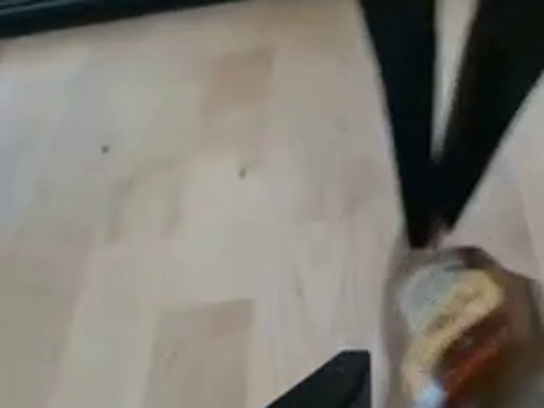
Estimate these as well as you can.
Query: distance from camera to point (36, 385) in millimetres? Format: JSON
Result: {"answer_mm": 380}
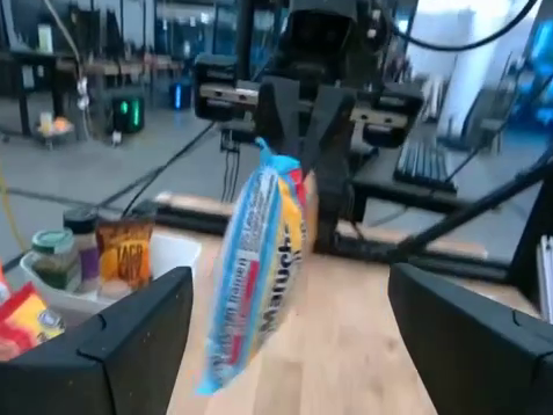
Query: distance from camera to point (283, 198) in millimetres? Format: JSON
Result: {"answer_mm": 213}
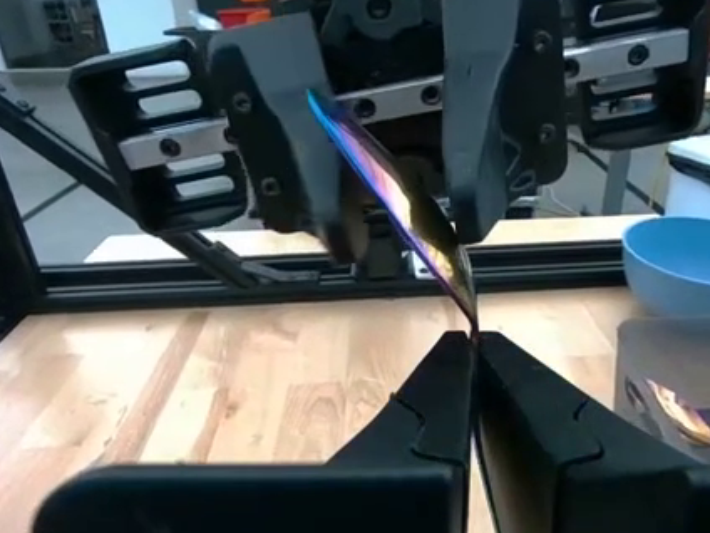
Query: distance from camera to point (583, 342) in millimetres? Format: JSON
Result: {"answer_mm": 468}
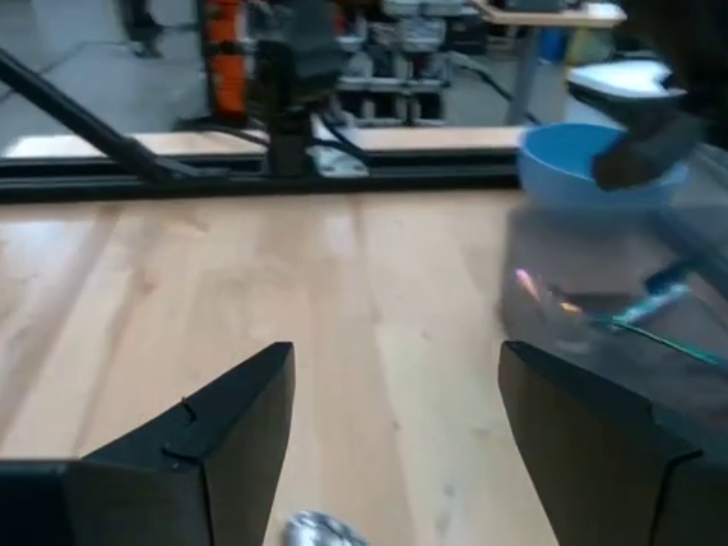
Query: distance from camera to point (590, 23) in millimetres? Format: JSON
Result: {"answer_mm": 1909}
